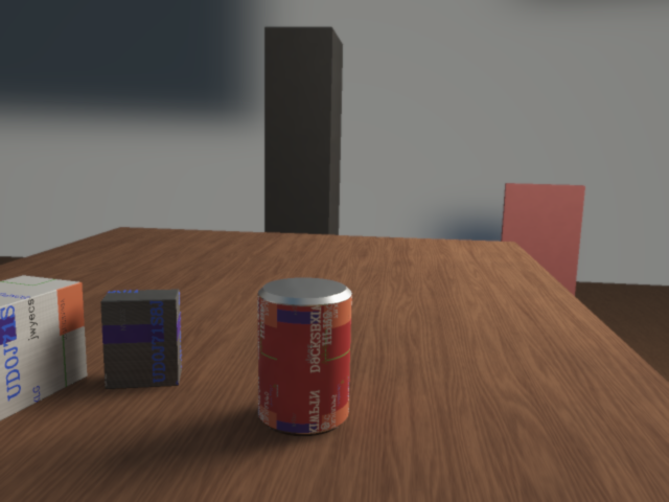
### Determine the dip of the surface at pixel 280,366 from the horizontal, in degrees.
~90°

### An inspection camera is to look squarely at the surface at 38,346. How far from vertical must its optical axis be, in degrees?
~90°

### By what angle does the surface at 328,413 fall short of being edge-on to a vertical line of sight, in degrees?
~0°

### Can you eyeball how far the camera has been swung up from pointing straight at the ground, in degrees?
~79°

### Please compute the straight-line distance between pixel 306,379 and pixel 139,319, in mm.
~177 millimeters

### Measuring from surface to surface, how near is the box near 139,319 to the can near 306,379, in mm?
~93 millimeters

